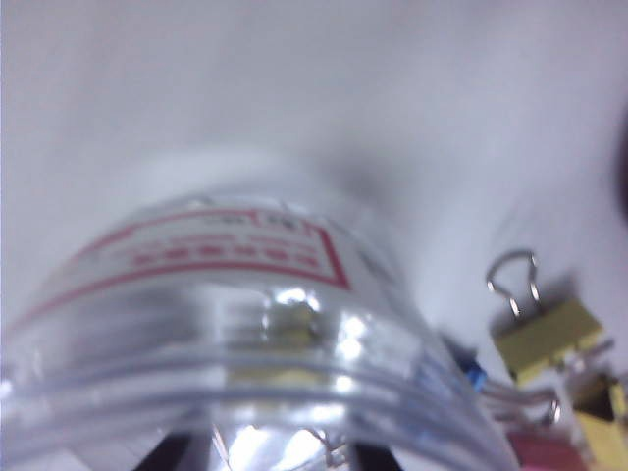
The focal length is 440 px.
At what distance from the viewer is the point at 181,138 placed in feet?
0.308

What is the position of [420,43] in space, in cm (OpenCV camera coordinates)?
(2.1, -4.1, 9.5)

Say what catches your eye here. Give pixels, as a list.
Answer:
- box [227,324]

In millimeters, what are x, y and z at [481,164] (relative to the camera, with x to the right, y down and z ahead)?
(38, -17, 107)

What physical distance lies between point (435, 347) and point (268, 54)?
0.085 metres

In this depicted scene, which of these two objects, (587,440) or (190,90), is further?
(587,440)

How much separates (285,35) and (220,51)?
1.3cm

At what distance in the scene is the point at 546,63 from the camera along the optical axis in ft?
0.330

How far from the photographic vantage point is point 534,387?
134mm

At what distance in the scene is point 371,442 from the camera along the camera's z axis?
0.267 ft

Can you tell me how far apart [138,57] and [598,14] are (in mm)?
98

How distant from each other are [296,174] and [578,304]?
84mm

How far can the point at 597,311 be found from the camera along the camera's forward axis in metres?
0.128

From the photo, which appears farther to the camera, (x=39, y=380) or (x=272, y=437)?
(x=272, y=437)

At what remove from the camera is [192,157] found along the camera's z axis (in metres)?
0.096

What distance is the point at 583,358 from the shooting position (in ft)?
0.438

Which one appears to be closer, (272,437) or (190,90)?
(190,90)

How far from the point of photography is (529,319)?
0.125m
